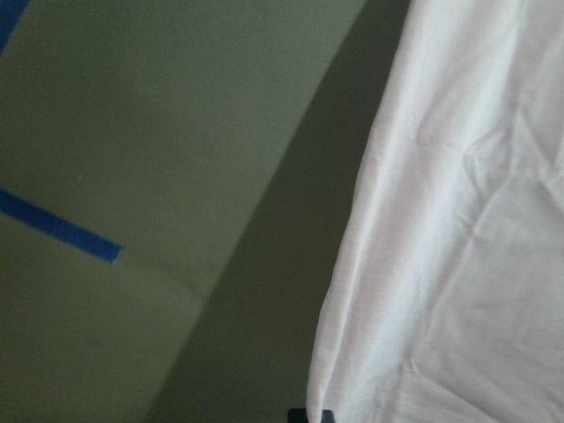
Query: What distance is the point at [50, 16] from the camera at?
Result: Approx. 18.5 centimeters.
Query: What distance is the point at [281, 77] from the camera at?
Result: Approx. 20.1 centimeters.
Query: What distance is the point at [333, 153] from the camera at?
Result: Approx. 20.6 centimeters.
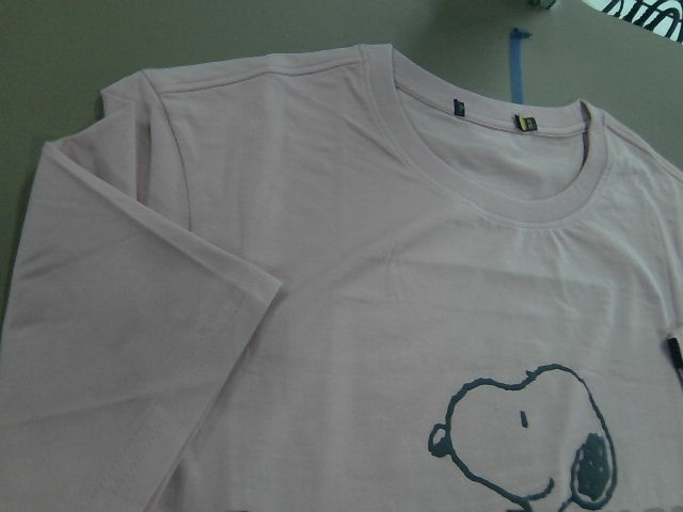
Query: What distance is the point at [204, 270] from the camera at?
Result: Approx. 23.6 centimeters.
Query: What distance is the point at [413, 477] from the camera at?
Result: Approx. 24.3 centimeters.
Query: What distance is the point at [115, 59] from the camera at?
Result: Approx. 25.3 centimeters.
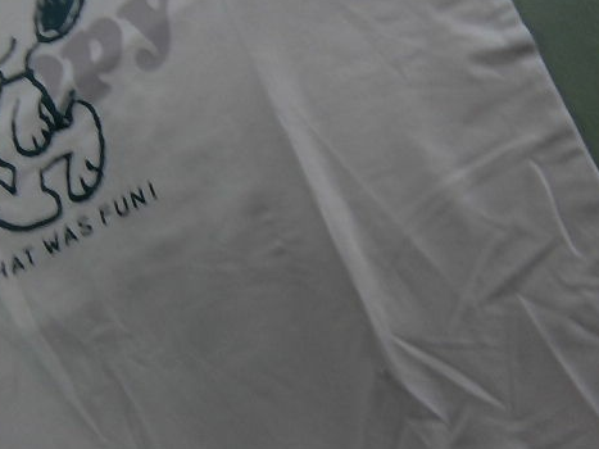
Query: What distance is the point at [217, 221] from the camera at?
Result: Approx. 28.5 centimeters.
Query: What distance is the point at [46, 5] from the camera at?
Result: Approx. 32.8 centimeters.
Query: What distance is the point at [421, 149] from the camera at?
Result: Approx. 26.4 centimeters.
